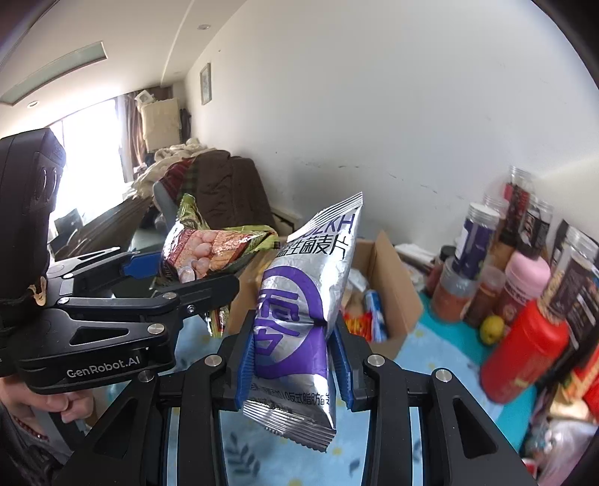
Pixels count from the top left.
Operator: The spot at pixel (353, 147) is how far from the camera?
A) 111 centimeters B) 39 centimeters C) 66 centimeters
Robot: C
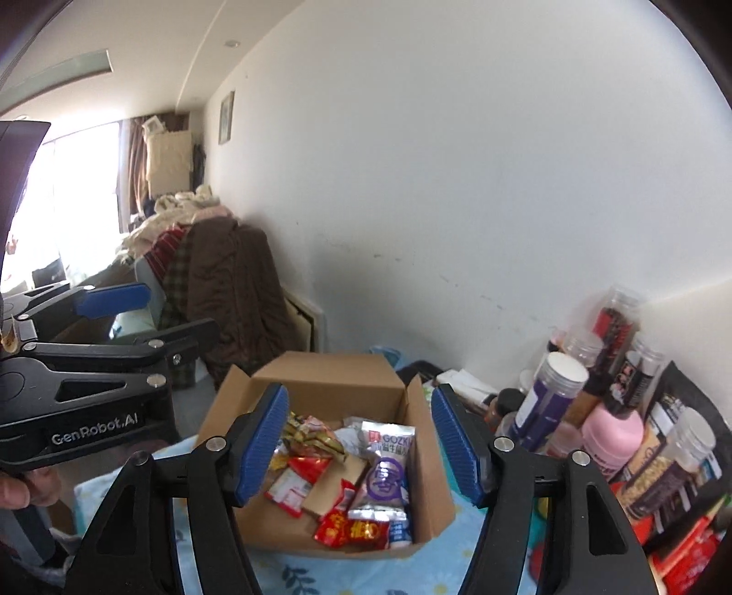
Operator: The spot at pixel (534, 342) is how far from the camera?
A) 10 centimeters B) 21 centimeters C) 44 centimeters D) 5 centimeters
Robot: C
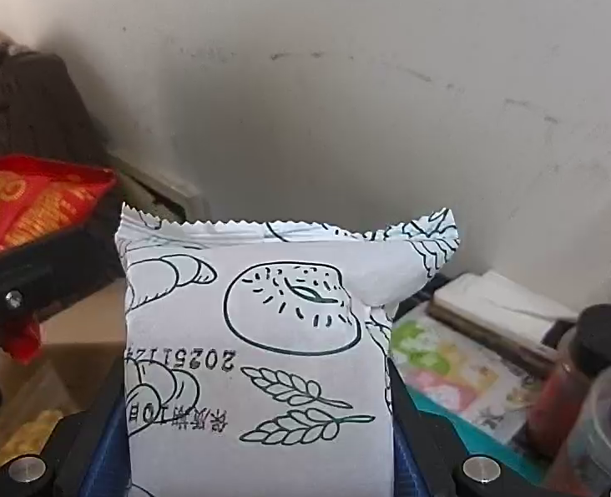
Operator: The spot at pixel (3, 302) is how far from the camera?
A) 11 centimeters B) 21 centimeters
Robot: A
